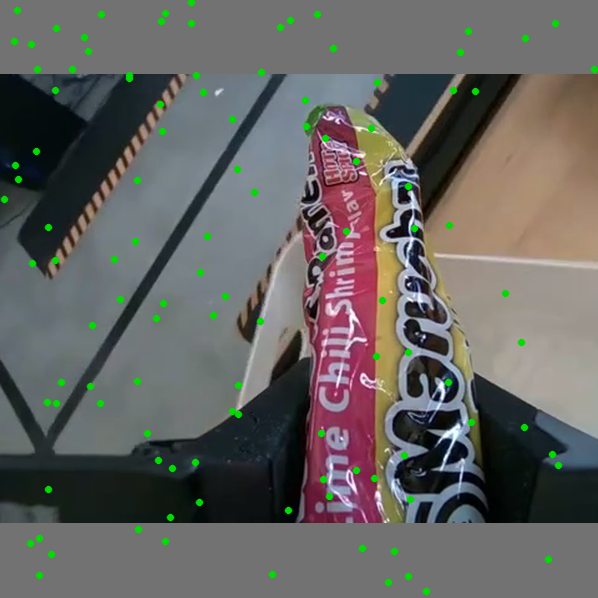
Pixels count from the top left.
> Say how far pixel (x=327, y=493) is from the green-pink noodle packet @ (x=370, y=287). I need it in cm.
Roughly 3.8 centimeters.
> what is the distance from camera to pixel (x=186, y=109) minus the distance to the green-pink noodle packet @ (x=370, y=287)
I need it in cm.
Estimated 169.7 centimeters.
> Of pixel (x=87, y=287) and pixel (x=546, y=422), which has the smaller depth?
Should be pixel (x=546, y=422).
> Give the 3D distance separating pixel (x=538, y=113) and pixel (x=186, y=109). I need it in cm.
It comes to 182.9 centimeters.
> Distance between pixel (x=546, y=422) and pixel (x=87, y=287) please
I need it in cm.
approx 194.4 centimeters
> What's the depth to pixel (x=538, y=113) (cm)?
Close to 20.3 centimeters.
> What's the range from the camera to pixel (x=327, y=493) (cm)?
Looks like 6.5 centimeters.
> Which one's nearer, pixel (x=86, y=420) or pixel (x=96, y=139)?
Pixel (x=86, y=420) is nearer the lens.
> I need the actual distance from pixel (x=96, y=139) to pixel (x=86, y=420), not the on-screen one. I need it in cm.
I get 132.7 centimeters.
